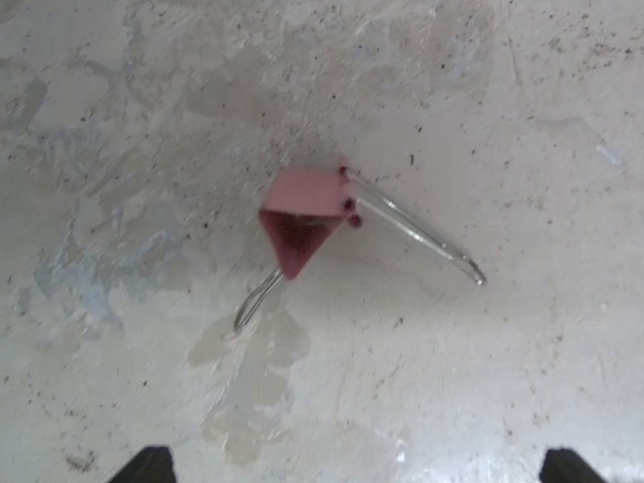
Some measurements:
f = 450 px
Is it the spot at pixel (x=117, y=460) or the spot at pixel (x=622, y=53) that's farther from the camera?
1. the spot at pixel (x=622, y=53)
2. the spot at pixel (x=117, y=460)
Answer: 2
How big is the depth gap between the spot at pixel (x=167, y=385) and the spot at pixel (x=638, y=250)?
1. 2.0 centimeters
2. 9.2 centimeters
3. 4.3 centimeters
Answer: 3
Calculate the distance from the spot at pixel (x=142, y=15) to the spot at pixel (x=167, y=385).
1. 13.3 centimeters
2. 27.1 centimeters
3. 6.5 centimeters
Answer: 1
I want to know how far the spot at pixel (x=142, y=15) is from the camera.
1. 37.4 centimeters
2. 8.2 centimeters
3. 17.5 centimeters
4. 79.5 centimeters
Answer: 3
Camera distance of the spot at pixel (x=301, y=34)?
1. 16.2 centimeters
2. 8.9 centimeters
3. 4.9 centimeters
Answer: 1
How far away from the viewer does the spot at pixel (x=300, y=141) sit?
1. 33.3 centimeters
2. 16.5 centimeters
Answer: 2
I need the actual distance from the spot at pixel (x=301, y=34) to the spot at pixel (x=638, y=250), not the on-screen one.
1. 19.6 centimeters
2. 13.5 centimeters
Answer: 2
